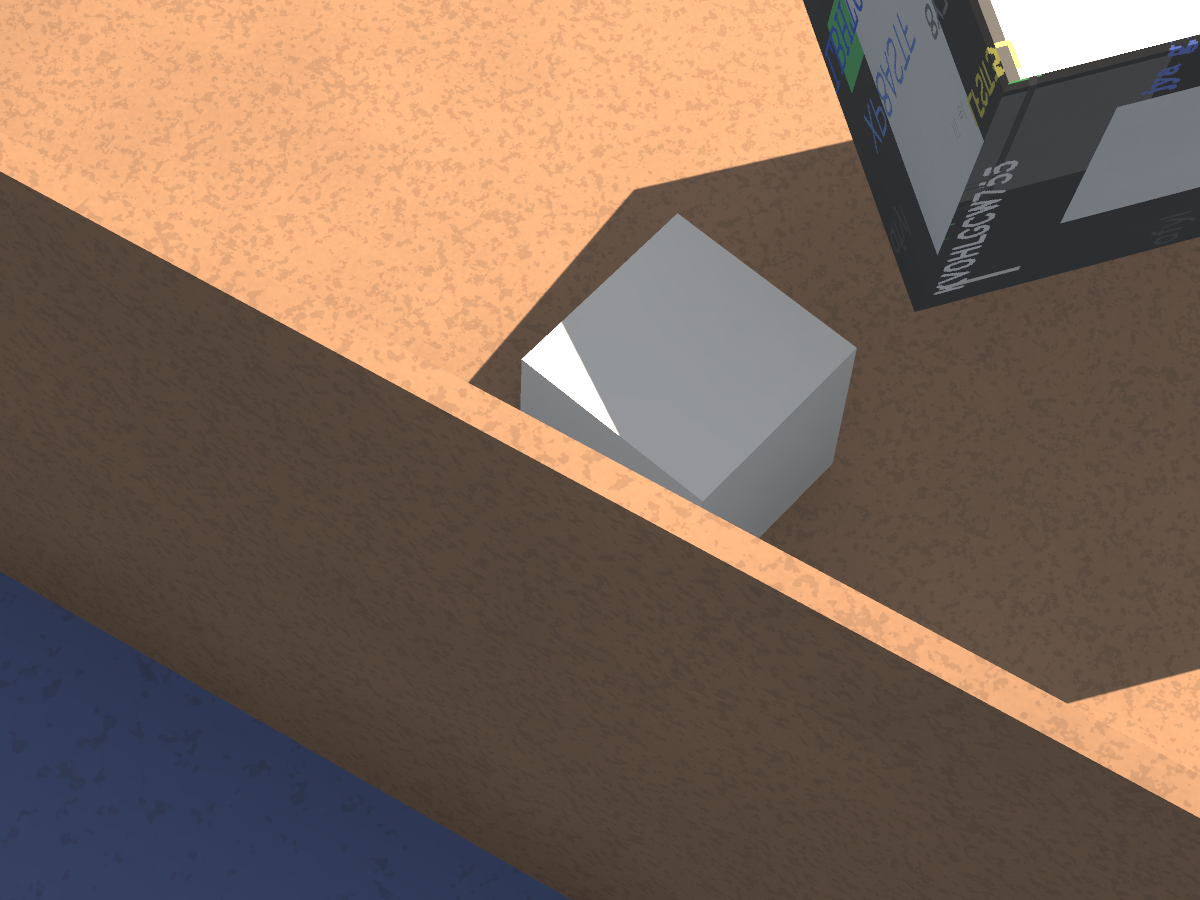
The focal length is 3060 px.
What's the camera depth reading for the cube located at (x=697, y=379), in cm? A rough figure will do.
43 cm, roughly.
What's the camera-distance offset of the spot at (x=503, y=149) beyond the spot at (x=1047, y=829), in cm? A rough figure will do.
That's about 16 cm.
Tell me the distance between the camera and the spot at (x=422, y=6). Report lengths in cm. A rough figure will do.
The spot at (x=422, y=6) sits about 51 cm away.
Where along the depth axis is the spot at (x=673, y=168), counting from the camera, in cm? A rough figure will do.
Somewhere near 49 cm.
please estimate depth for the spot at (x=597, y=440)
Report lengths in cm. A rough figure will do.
Roughly 44 cm from the viewpoint.
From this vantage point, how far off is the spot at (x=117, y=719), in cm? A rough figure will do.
Maybe 45 cm.
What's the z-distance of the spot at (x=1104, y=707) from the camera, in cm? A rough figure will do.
Close to 45 cm.
